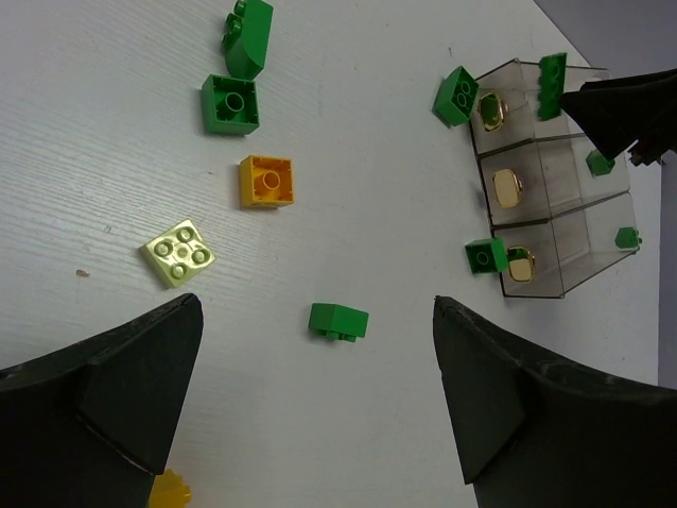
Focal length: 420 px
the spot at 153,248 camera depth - 0.241 meters
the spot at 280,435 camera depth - 0.298 meters
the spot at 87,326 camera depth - 0.235 meters
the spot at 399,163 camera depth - 0.389 meters
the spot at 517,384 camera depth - 0.081 meters
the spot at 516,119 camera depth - 0.412 meters
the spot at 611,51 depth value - 0.613 meters
